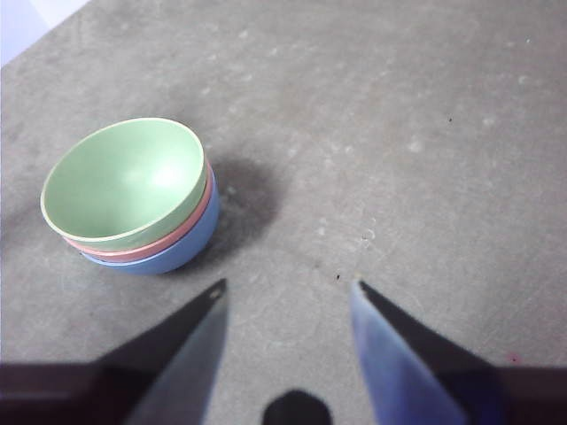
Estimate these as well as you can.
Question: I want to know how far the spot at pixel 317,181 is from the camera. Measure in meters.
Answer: 0.458 m

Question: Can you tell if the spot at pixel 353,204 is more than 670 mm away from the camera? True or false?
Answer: false

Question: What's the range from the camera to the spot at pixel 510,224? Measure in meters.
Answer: 0.385 m

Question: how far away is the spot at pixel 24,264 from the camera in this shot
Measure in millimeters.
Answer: 468 mm

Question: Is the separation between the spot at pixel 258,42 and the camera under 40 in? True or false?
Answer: true

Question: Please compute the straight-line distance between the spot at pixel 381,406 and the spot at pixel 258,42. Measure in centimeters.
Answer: 62.5 cm

